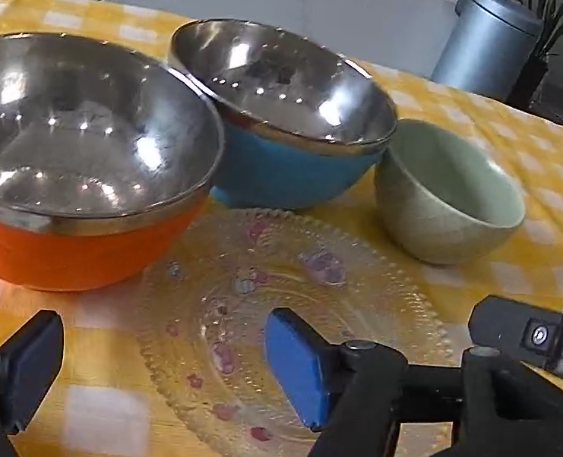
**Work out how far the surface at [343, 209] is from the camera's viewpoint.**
In camera coordinates, the surface at [343, 209] has a depth of 33.2 cm.

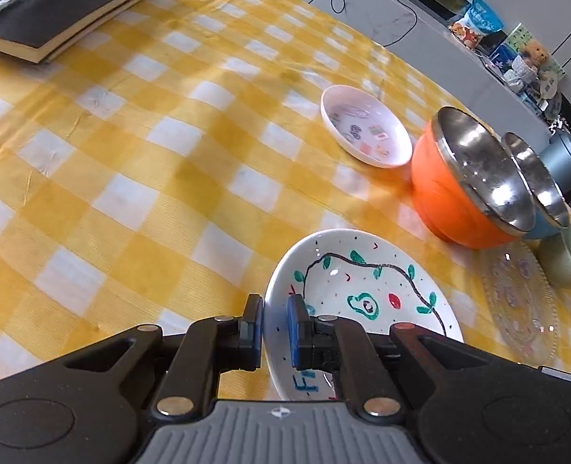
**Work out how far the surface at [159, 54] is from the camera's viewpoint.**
In camera coordinates, the surface at [159, 54] has a depth of 24.4 cm.

